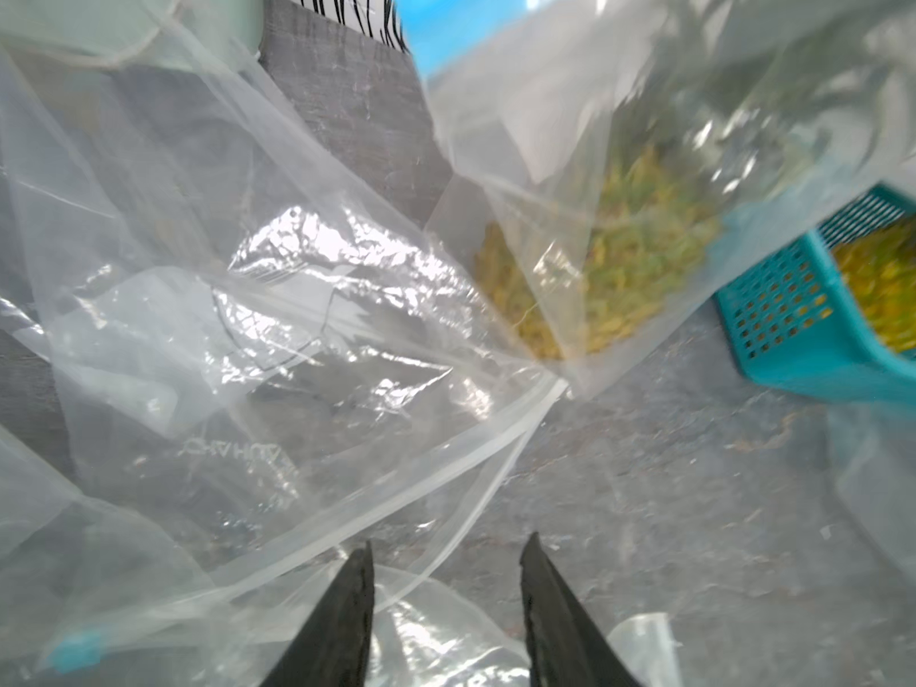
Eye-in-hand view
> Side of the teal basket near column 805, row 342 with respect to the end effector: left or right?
right
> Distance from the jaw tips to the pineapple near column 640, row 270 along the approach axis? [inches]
4.7 in
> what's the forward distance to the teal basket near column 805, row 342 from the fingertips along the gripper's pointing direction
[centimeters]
21.3 cm
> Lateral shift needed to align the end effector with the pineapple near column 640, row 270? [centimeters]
right 9.6 cm
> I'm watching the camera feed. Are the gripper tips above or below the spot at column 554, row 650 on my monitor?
above
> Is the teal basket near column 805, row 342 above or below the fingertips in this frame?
above
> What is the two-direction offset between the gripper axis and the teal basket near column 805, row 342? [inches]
right 11.4 in and down 1.9 in
